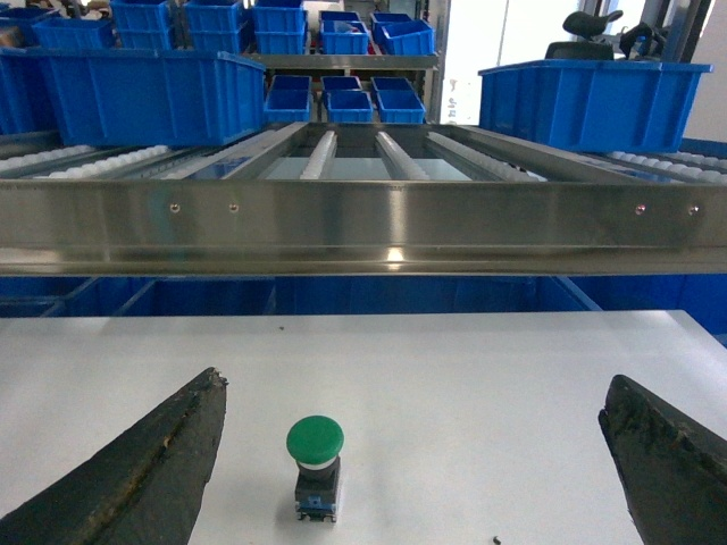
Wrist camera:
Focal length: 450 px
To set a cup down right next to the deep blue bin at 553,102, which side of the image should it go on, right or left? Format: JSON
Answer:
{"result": "right"}
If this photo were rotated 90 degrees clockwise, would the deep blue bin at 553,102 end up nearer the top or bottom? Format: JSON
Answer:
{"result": "bottom"}
